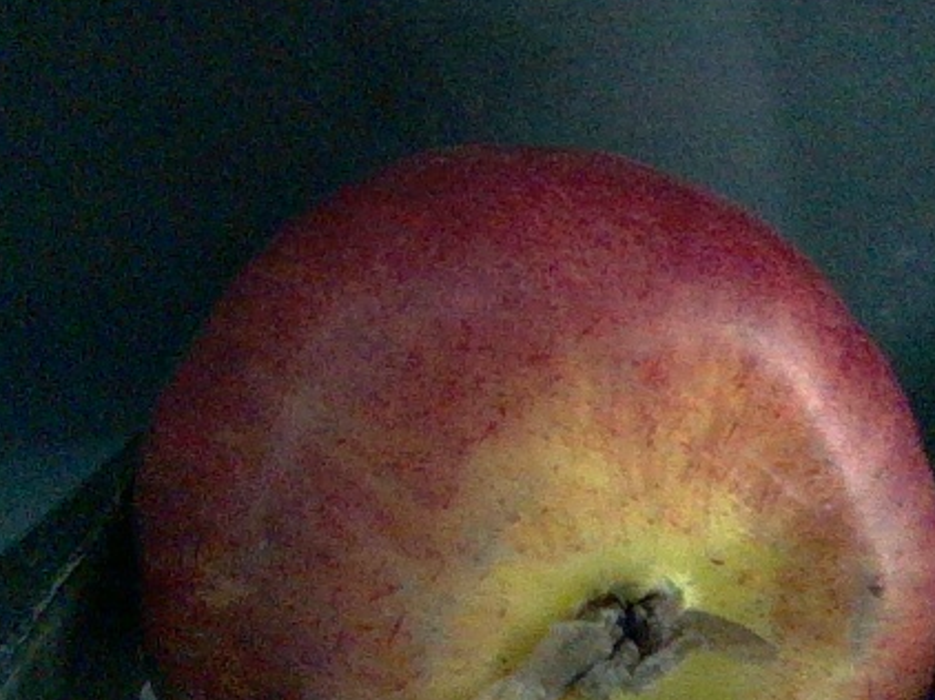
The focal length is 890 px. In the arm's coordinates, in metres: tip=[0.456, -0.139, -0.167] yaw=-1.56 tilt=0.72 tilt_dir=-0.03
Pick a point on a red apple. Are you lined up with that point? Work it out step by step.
Red apple: at (543, 479)
Spot straight below the gripper: (512, 463)
Error right in the image ≈ -0.003 m
Error up in the image ≈ 0.000 m
Image right, in the arm's axes = (cos(yaw), sin(yaw)) = (cos(-1.56), sin(-1.56)) = (0.011, -1.000)
Image up, in the arm's axes = (-sin(yaw), cos(yaw)) = (1.000, 0.011)
Move = error right · image right + error up · image up = -0.003 · (0.011, -1.000) + 0.000 · (1.000, 0.011) = (0.000, 0.003) m
Goal = tip + move = (0.456, -0.139) + (0.000, 0.003) = (0.456, -0.136) m
Length of the move = √(0.000² + 0.003²) = 0.003 m
Lined up (within 0.02 m)? 0.003 < 0.02, so yes
